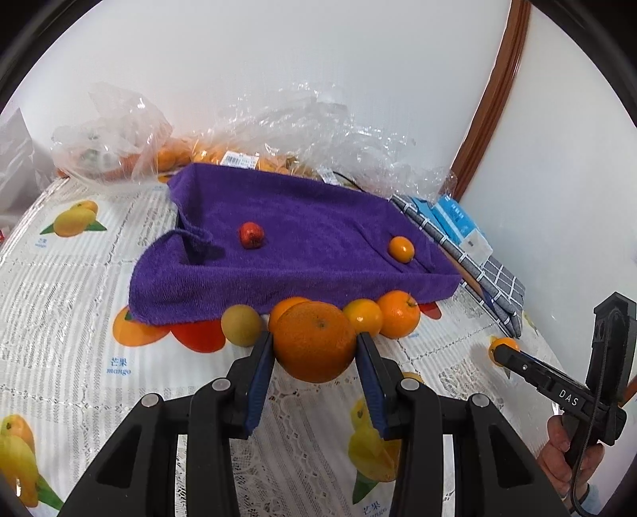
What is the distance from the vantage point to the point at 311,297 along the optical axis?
0.18 meters

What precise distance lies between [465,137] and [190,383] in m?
0.88

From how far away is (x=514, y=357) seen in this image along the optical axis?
0.524ft

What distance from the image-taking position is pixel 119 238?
6.84 inches

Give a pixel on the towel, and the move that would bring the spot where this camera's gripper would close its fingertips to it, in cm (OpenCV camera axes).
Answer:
[303,239], offset (-1.2, -7.6, 14.1)

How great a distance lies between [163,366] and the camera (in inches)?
4.68

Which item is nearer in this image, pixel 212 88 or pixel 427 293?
pixel 427 293

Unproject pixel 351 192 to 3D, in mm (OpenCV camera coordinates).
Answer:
(60, -135, 378)

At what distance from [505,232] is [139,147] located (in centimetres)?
82.6

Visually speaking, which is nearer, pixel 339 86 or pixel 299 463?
pixel 299 463

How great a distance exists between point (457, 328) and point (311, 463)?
235mm

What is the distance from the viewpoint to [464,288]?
0.34 meters

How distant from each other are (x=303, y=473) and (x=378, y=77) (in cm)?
63.9

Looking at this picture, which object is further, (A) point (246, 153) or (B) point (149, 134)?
(A) point (246, 153)

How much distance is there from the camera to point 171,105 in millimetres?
302

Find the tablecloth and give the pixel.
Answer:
(80, 302)

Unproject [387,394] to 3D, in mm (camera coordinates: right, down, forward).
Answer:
(24, 39, 70)

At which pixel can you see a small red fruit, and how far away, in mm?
(251, 236), 213 mm

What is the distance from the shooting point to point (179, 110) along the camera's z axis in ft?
1.03

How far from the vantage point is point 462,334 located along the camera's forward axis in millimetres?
252
